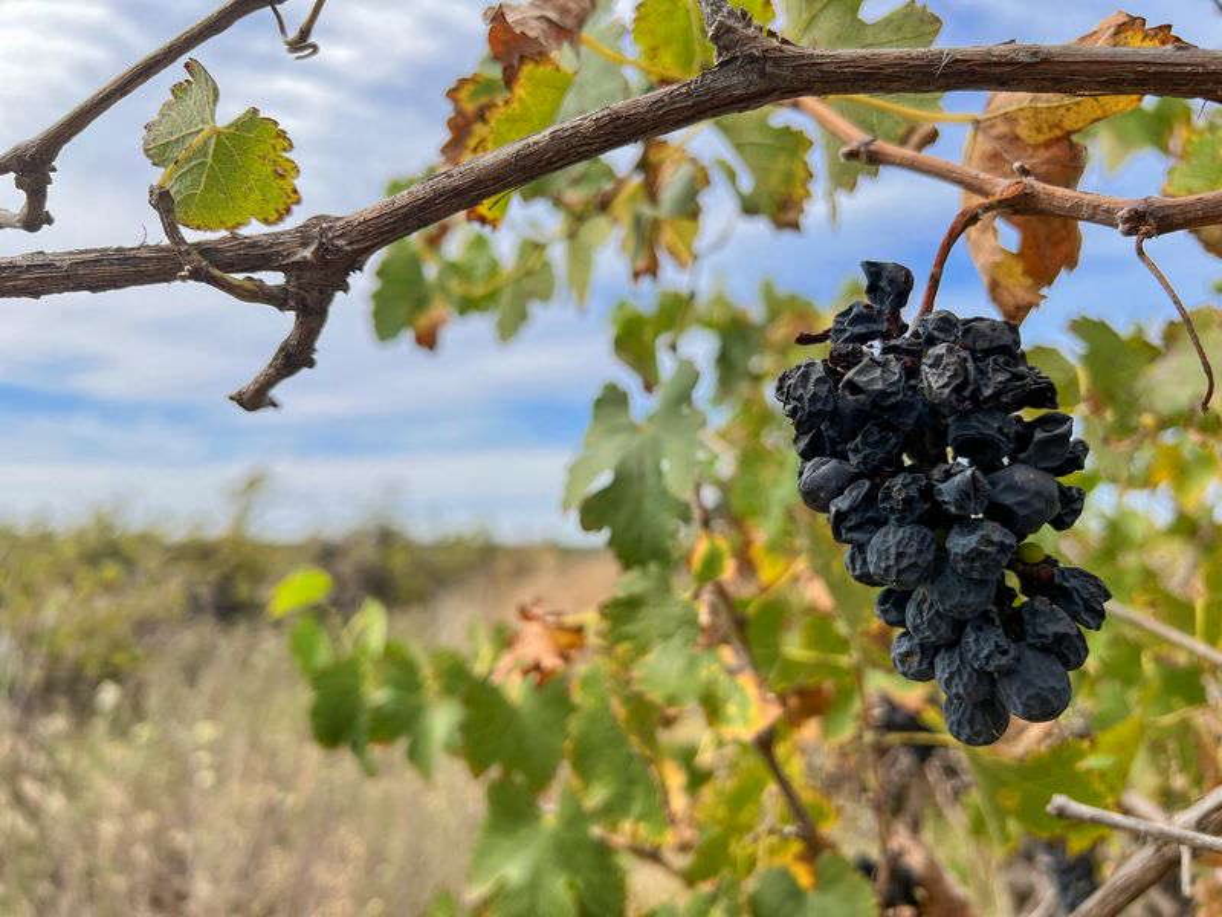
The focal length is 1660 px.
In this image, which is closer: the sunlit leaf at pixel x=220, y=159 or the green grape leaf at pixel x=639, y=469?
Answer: sunlit leaf
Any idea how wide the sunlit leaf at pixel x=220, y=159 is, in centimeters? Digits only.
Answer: 3.7
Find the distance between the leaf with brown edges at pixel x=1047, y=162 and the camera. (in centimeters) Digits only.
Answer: 41.3
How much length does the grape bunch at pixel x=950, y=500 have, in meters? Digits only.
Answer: 0.094
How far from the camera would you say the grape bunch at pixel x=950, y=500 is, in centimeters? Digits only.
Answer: 31.4
